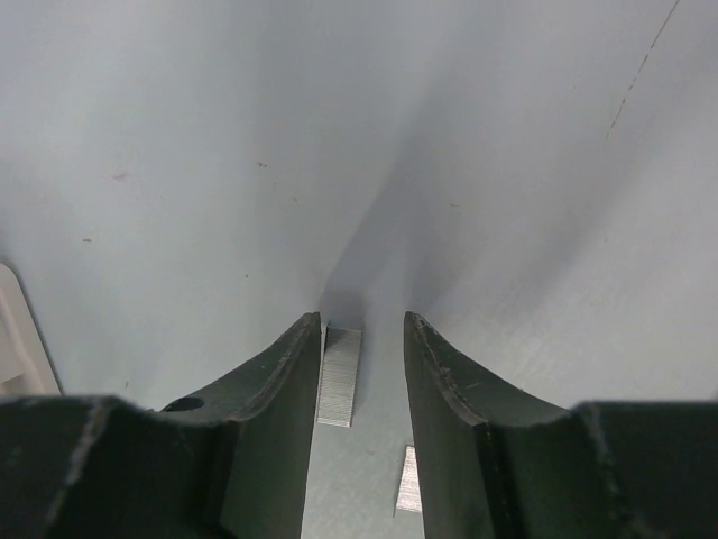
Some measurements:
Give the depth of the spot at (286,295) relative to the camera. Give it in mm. 157mm
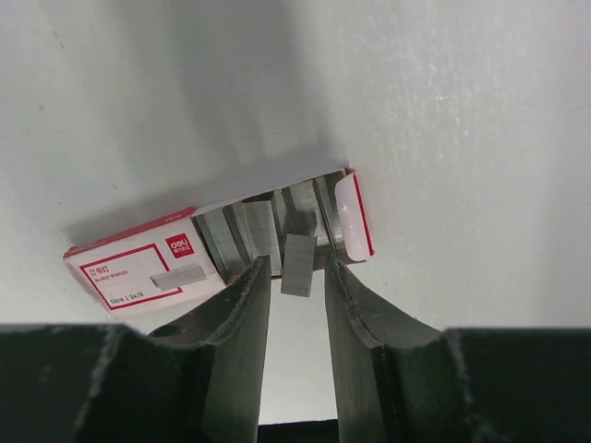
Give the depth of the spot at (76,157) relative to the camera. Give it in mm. 153mm
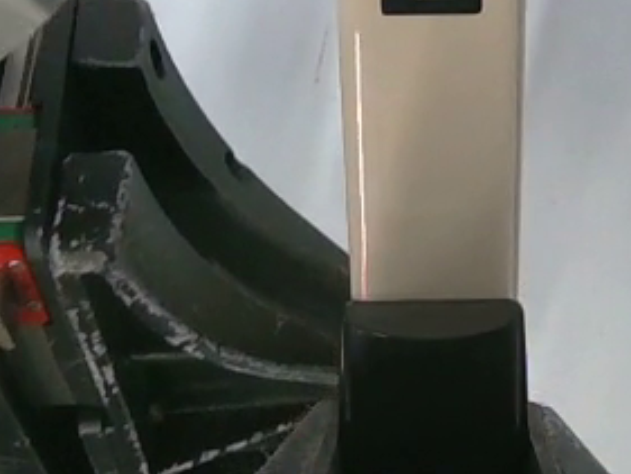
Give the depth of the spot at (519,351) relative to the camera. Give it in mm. 126mm
